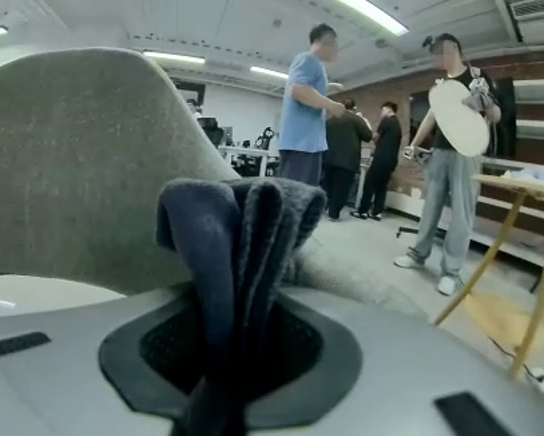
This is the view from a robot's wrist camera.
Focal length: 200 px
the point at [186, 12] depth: 189.5 cm.
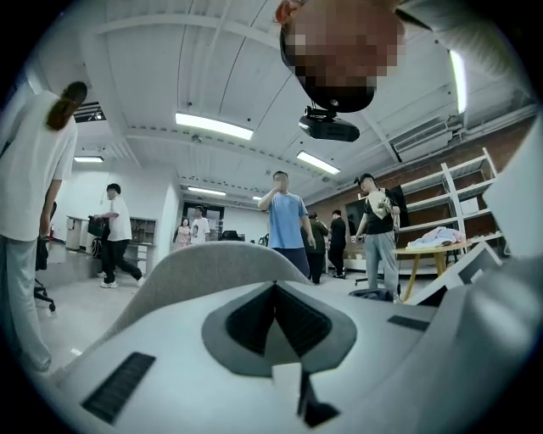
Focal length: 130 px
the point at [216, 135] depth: 209.4 cm.
